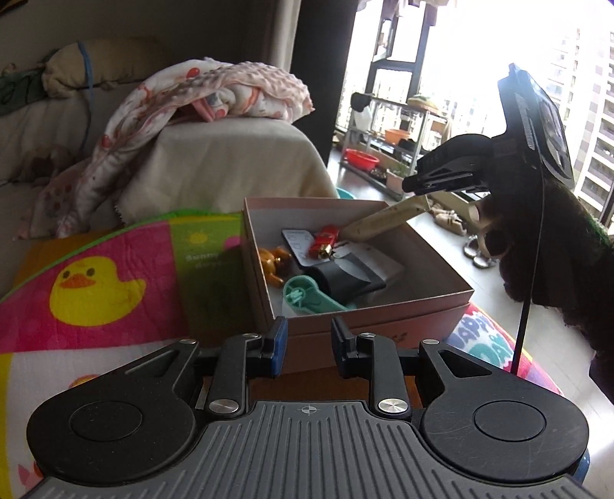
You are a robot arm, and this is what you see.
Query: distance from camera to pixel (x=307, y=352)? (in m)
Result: Around 0.205 m.
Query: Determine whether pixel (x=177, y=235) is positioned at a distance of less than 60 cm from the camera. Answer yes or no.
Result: yes
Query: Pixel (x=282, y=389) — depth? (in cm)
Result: That's 20.6 cm.
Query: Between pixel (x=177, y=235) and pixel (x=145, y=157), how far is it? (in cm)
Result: It comes to 14.3 cm.
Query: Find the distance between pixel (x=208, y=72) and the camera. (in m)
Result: Somewhere near 0.367 m.
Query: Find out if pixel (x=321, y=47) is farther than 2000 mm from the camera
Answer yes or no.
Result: no
